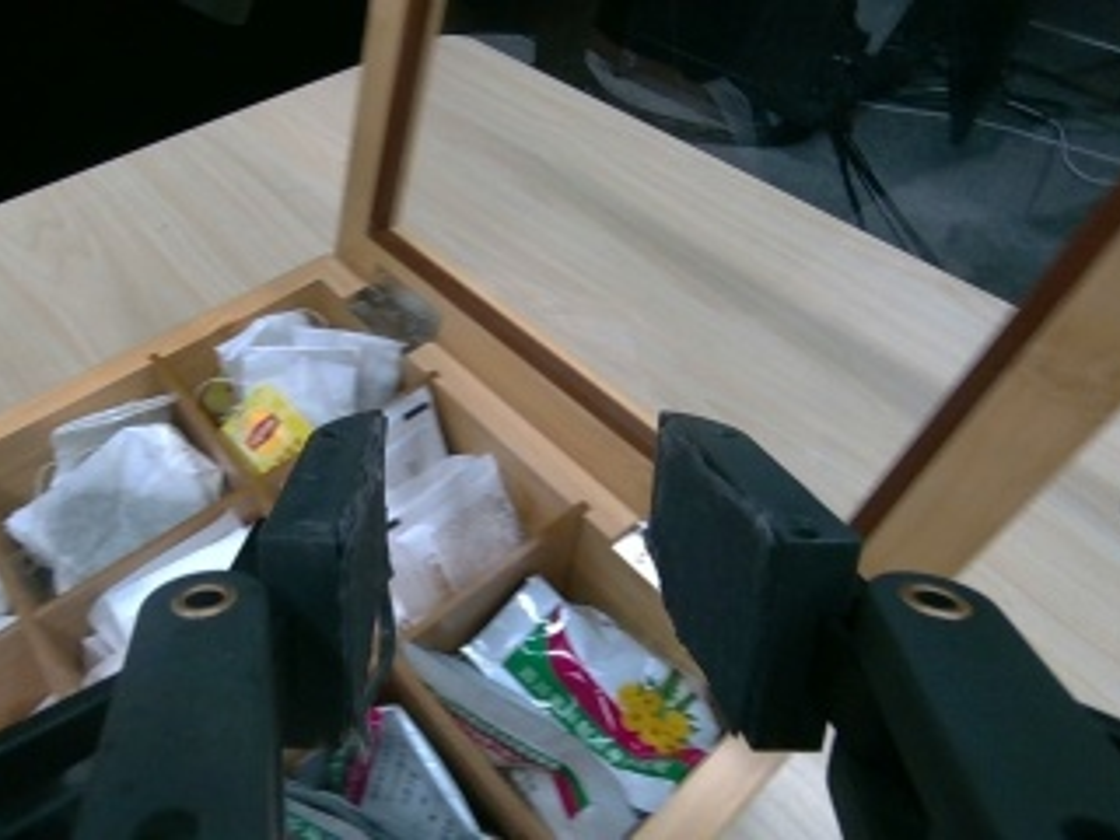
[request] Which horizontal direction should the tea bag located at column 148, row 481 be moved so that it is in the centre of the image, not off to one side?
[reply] right
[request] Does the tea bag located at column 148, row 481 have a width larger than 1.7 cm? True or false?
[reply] true
